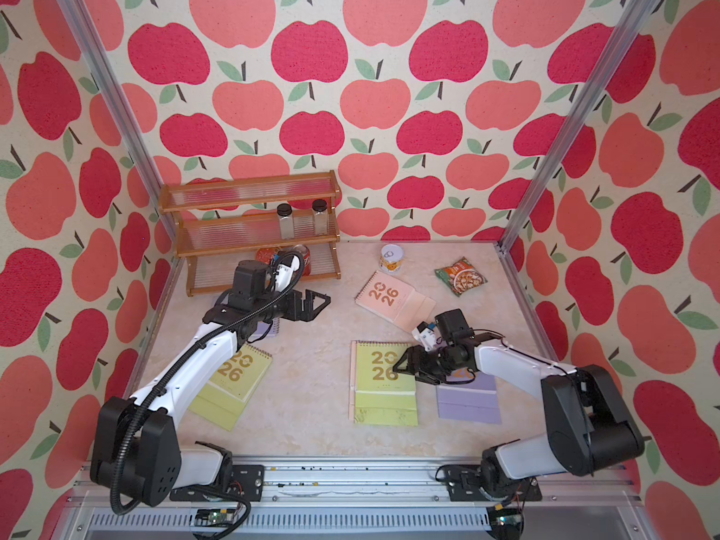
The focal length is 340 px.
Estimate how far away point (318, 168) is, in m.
1.05
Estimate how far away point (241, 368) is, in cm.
91.3
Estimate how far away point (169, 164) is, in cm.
102.2
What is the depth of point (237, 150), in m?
1.00
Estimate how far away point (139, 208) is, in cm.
100.5
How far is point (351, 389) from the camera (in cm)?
88.2
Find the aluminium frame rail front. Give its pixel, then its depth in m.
(301, 486), 0.765 m
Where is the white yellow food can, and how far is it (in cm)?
(391, 255), 111.3 cm
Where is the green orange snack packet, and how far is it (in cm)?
(461, 277), 109.3 cm
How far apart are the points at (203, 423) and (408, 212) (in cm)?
89.4
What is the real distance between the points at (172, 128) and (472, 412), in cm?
109.6
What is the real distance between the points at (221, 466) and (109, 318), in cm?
47.9
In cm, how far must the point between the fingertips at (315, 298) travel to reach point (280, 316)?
11.9
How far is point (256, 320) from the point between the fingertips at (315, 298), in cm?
20.2
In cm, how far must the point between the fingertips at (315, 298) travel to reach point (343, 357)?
23.6
